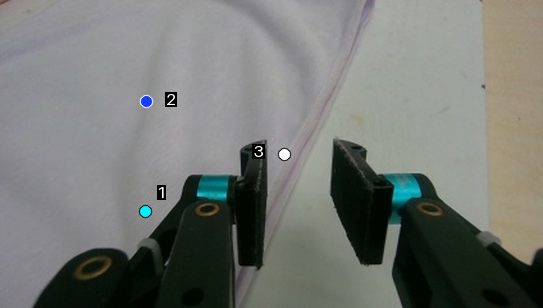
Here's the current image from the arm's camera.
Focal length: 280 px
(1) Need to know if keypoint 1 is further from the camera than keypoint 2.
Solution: no
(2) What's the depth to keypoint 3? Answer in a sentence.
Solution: In this image, the depth of keypoint 3 is roughly 16.4 cm.
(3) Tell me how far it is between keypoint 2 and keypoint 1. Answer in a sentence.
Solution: As the crow flies, keypoint 2 to keypoint 1 is 9.4 cm.
